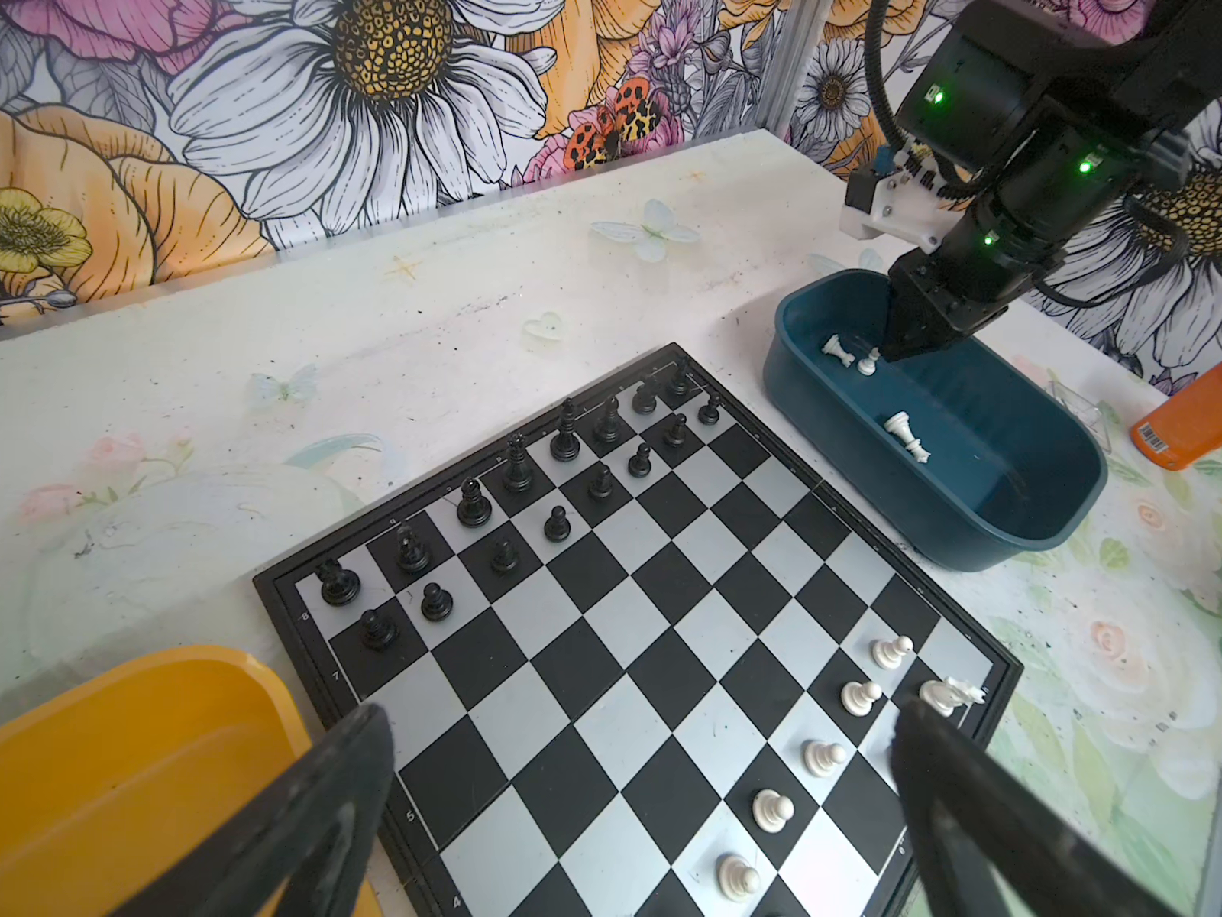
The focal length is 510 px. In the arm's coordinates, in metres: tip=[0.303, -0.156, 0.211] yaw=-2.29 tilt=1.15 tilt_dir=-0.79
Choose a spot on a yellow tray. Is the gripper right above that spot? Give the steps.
Yellow tray: pixel (89, 755)
Going straight down, the gripper lands at: (580, 828)
Error right in the picture ~ -0.199 m
Error up in the picture ~ 0.021 m
Picture right, in the arm's axes = (cos(yaw), sin(yaw)) = (cos(-2.29), sin(-2.29)) = (-0.659, -0.752)
Picture up, in the arm's axes = (-sin(yaw), cos(yaw)) = (0.752, -0.659)
Move = error right * picture right + error up * picture up = -0.199 * (-0.659, -0.752) + 0.021 * (0.752, -0.659) = (0.147, 0.136) m
Goal = tip + move = (0.303, -0.156) + (0.147, 0.136) = (0.450, -0.020) m
Length of the move = sqrt(0.147**2 + 0.136**2) = 0.200 m
Lined up (within 0.02 m)? 0.200 >= 0.02, so no
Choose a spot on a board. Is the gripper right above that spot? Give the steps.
Board: pixel (605, 635)
Going straight down, the gripper lands at: (580, 828)
Error right in the picture ~ 0.008 m
Error up in the picture ~ 0.082 m
Picture right, in the arm's axes = (cos(yaw), sin(yaw)) = (cos(-2.29), sin(-2.29)) = (-0.659, -0.752)
Picture up, in the arm's axes = (-sin(yaw), cos(yaw)) = (0.752, -0.659)
Move = error right * picture right + error up * picture up = 0.008 * (-0.659, -0.752) + 0.082 * (0.752, -0.659) = (0.056, -0.060) m
Goal = tip + move = (0.303, -0.156) + (0.056, -0.060) = (0.359, -0.216) m
Length of the move = sqrt(0.056**2 + (-0.060)**2) = 0.082 m
Lined up (within 0.02 m)? 0.082 >= 0.02, so no
